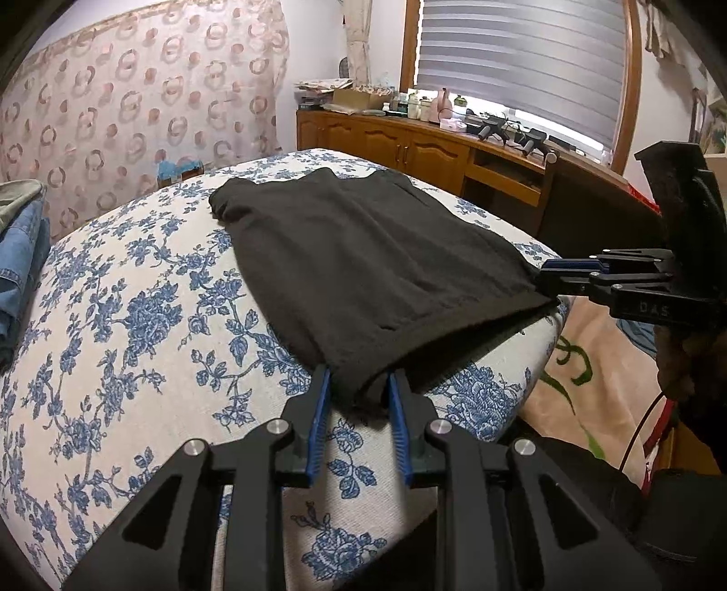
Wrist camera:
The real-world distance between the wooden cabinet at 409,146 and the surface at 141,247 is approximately 1.421 metres.
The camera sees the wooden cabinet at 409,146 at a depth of 1.303 metres.
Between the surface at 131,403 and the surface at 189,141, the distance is 2.082 metres.
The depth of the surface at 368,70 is 1.585 metres.
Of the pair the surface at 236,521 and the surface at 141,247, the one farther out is the surface at 141,247.
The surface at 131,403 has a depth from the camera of 0.102 metres.
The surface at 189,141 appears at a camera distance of 1.440 metres.
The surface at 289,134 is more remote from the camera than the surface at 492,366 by 1.791 metres.
